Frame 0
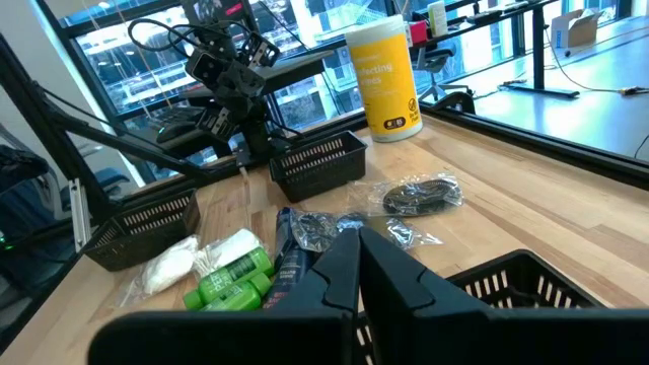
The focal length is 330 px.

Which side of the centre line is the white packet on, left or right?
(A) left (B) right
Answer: (A)
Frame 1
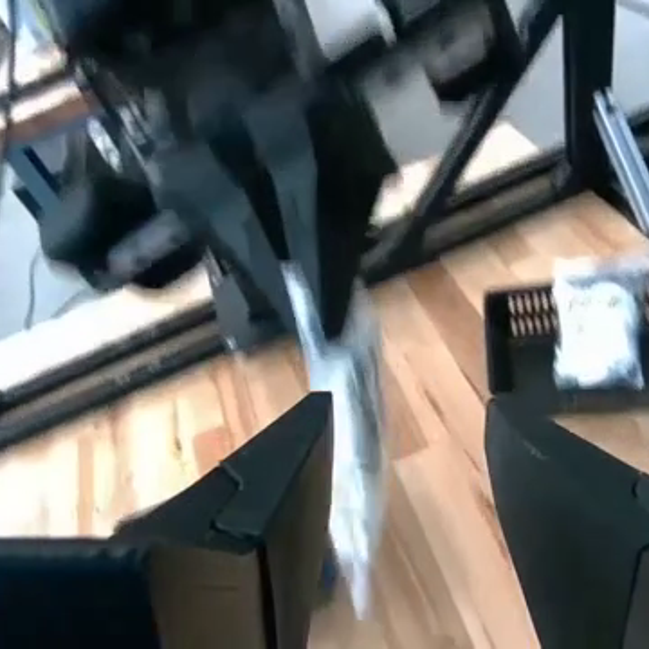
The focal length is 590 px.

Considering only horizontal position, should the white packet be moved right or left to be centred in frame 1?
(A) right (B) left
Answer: (B)
